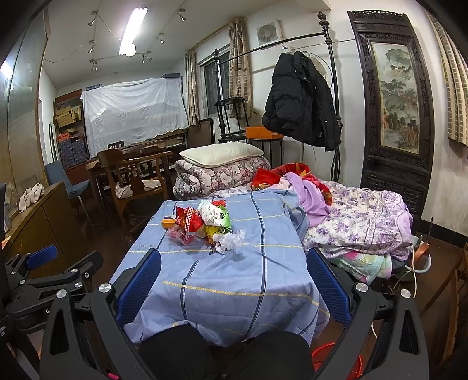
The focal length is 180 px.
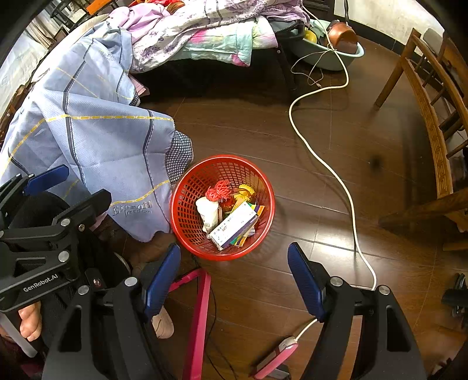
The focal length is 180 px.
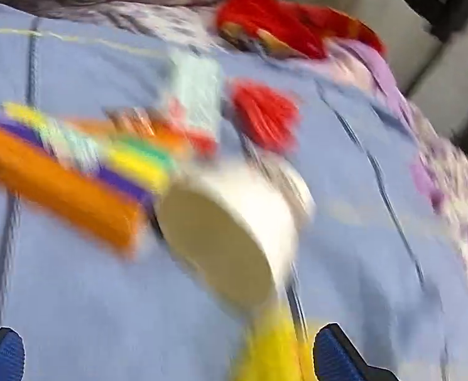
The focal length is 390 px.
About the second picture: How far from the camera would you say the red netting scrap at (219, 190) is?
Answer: The distance from the camera to the red netting scrap at (219, 190) is 0.42 m.
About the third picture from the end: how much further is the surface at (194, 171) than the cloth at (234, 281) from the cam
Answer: Compared with the cloth at (234, 281), the surface at (194, 171) is farther from the lens by 0.97 m.
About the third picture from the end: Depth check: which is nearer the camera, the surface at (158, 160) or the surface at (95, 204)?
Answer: Of the surface at (158, 160) and the surface at (95, 204), the lower depth value goes to the surface at (158, 160).
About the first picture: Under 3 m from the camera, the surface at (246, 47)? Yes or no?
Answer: Yes
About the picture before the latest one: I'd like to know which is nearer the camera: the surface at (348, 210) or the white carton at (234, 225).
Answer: The surface at (348, 210) and the white carton at (234, 225) differ in depth, and the closer of them is the white carton at (234, 225).
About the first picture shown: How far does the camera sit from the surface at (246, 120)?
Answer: Relative to the camera, the surface at (246, 120) sits at a depth of 1.96 m.
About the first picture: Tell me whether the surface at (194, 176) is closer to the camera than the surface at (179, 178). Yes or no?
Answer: Yes
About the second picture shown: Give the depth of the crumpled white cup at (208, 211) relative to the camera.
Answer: Measured from the camera, the crumpled white cup at (208, 211) is 0.40 m away.
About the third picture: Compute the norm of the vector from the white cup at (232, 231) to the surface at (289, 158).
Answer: In the real scene, the white cup at (232, 231) and the surface at (289, 158) are separated by 0.15 m, point to point.
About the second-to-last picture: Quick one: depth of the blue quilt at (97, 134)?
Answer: From where the picture was taken, the blue quilt at (97, 134) is about 0.20 m away.
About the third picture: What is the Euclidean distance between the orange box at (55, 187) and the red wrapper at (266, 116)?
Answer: The distance from the orange box at (55, 187) to the red wrapper at (266, 116) is 0.18 m.
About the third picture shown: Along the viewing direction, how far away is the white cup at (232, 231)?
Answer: The range from the camera to the white cup at (232, 231) is 0.19 m.
